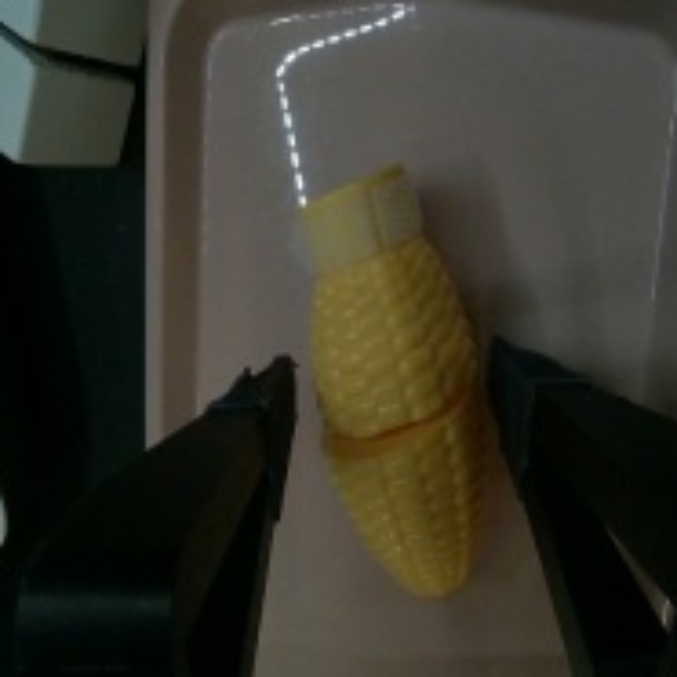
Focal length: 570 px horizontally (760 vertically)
Estimate the camera's range to the corn at (394, 431). [centimeters] No need to be exact. Write numbers in words. twelve centimetres
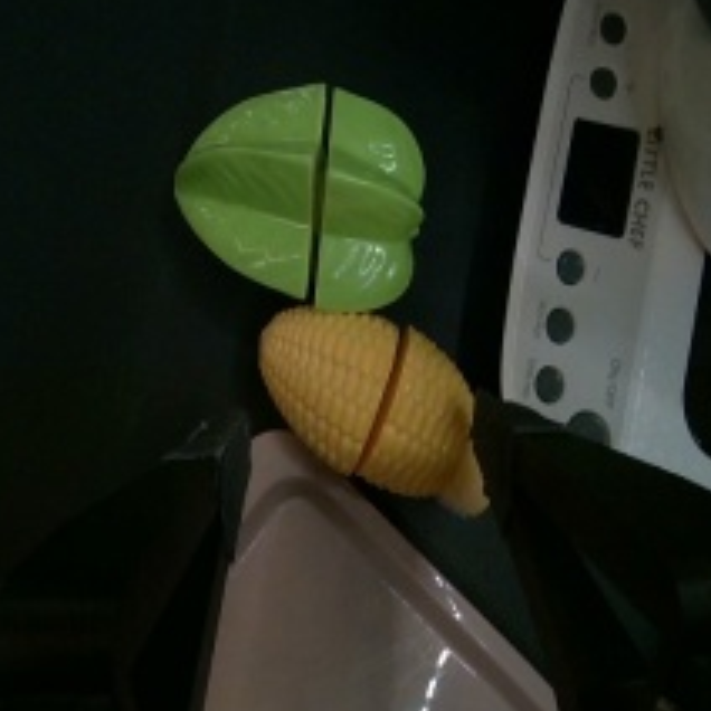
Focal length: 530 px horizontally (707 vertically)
Estimate the camera's range to the pink big plate at (363, 675). [centimeters] No need to be exact. Write numbers in words. seventeen centimetres
